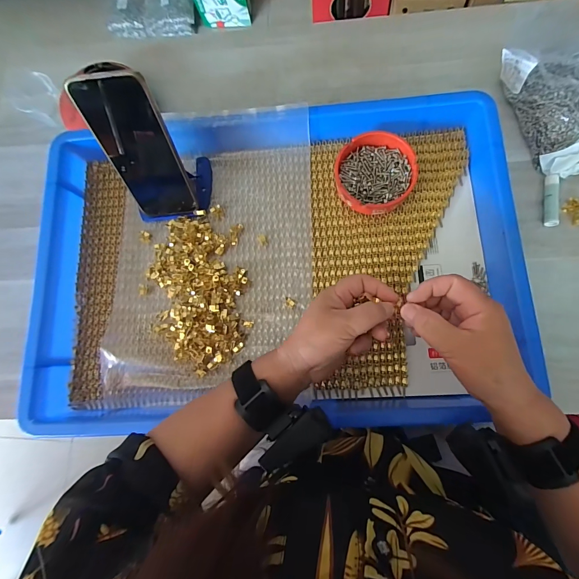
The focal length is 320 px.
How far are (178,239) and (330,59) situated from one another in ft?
1.189

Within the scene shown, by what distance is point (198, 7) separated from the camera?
53.59 inches

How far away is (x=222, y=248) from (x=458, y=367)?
11.75 inches

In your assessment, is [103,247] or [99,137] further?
[103,247]

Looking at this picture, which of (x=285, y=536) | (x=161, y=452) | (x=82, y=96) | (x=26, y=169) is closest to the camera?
(x=285, y=536)

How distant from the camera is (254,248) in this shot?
41.4cm

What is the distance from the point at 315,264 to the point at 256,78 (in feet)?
1.083

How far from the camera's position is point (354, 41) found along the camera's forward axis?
475 millimetres

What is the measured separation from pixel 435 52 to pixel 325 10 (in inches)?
42.03

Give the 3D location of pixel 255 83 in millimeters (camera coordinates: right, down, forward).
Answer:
(-51, -325, 505)

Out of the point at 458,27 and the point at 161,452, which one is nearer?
the point at 161,452

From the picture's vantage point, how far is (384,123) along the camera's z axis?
0.407 meters

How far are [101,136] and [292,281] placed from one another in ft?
0.845

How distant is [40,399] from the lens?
378mm

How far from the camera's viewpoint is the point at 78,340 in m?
0.416

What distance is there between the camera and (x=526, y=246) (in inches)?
16.05

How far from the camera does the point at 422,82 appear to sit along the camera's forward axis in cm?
45.7

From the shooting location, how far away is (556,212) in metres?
0.391

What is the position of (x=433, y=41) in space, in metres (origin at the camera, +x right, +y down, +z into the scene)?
(0.206, -0.351, 0.437)

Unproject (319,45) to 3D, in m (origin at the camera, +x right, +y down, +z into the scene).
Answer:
(0.049, -0.382, 0.496)

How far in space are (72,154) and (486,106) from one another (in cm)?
52.7

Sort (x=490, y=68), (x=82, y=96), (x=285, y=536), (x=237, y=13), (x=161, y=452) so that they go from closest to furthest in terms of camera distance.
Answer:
(x=285, y=536)
(x=161, y=452)
(x=82, y=96)
(x=490, y=68)
(x=237, y=13)

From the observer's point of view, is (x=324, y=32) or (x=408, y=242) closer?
(x=408, y=242)
